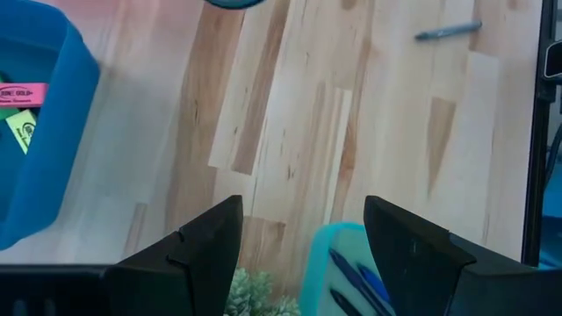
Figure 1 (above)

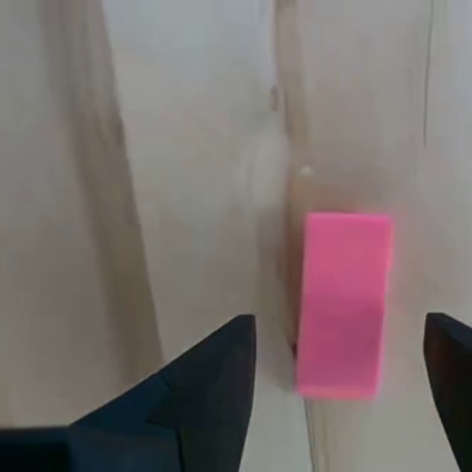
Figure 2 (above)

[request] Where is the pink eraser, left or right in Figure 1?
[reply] Left
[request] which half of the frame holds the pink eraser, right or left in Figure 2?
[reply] Right
